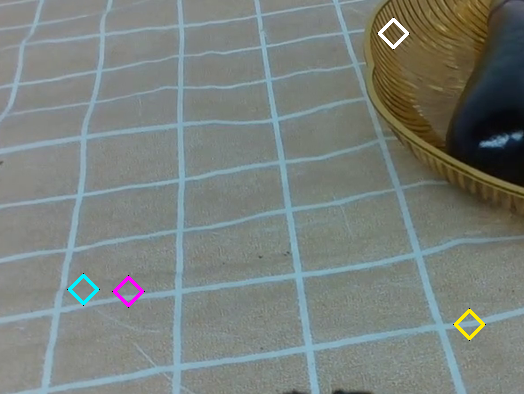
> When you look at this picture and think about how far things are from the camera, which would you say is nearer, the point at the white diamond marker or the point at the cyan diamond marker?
the point at the cyan diamond marker
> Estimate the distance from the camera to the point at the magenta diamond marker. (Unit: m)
~0.316 m
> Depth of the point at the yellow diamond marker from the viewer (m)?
~0.274 m
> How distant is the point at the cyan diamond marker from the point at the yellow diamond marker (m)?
~0.150 m
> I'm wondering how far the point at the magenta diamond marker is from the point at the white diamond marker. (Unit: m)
~0.179 m
